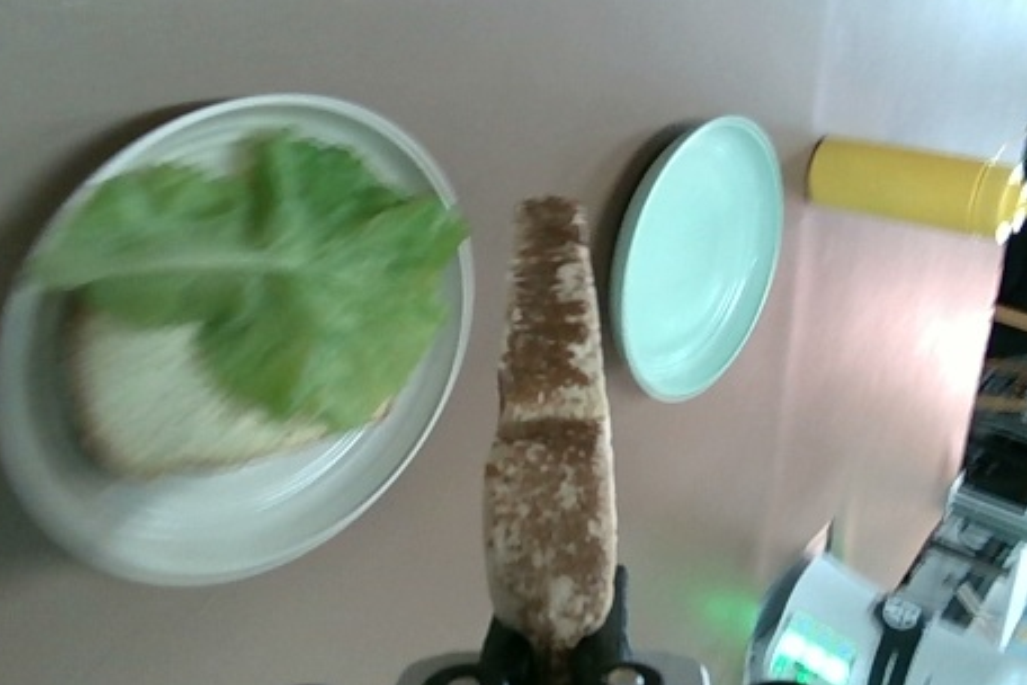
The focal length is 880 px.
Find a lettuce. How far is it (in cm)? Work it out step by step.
Pixel: (307, 267)
Edge pixels: (123, 173), (424, 351)
Apparent size = √((424 − 123)² + (351 − 173)²) = 350 px
Real size ≈ 14.5 cm
Distance = focal length × real size / apparent size = 880 × 14.5 / 350 = 36.5 cm
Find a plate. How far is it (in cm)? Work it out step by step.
Pixel: (697, 248)
Edge pixels: (663, 400), (726, 119)
Apparent size = √((726 − 663)² + (400 − 119)²) = 288 px
Real size ≈ 20.1 cm
Distance = focal length × real size / apparent size = 880 × 20.1 / 288 = 61.4 cm
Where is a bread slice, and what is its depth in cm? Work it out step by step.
Pixel: (152, 413)
Edge pixels: (70, 386), (328, 430)
Apparent size = √((328 − 70)² + (430 − 386)²) = 262 px
Real size ≈ 10.5 cm
Distance = focal length × real size / apparent size = 880 × 10.5 / 262 = 35.3 cm
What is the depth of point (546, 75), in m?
0.477
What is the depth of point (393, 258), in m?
0.380
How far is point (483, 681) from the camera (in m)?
0.118
